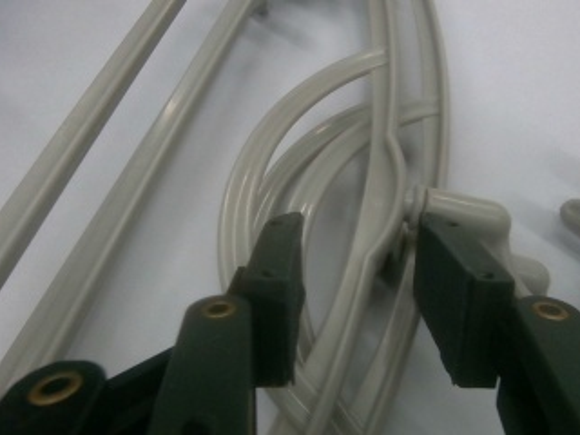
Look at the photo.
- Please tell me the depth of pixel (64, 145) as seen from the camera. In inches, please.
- 7 inches
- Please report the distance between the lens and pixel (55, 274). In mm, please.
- 152 millimetres
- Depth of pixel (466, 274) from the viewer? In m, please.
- 0.07 metres
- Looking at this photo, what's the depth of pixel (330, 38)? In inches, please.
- 8 inches
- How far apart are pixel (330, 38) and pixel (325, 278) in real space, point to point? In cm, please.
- 12 centimetres
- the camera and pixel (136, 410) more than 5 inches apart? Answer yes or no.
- no
